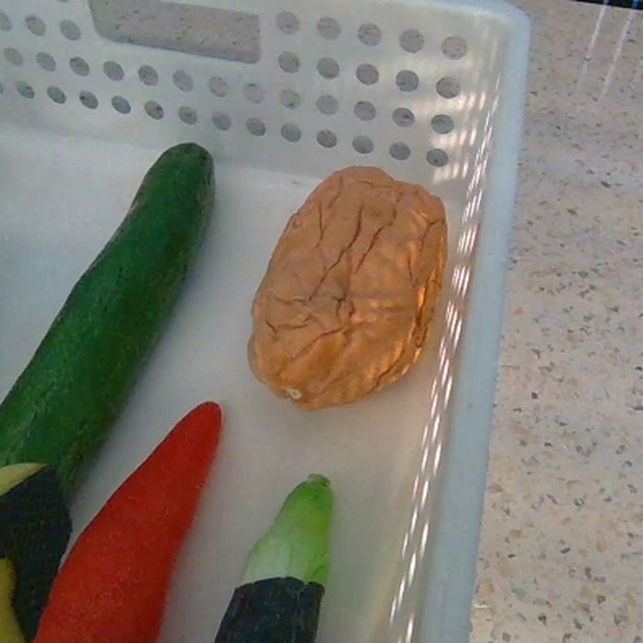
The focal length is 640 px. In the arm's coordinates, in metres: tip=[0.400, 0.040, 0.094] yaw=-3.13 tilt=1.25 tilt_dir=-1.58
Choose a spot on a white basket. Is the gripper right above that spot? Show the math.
White basket: at (272, 31)
Going straight down, the gripper lands: below the image
Error right in the image ≈ -0.035 m
Error up in the image ≈ 0.178 m
Image right, in the arm's axes = (cos(yaw), sin(yaw)) = (cos(-3.13), sin(-3.13)) = (-1.000, -0.012)
Image up, in the arm's axes = (-sin(yaw), cos(yaw)) = (0.012, -1.000)
Move = error right × image right + error up × image up = -0.035 × (-1.000, -0.012) + 0.178 × (0.012, -1.000) = (0.037, -0.178) m
Goal = tip + move = (0.400, 0.040) + (0.037, -0.178) = (0.437, -0.138) m
Length of the move = √(0.037² + (-0.178)²) = 0.182 m
Lined up (within 0.02 m)? 0.182 ≥ 0.02, so no
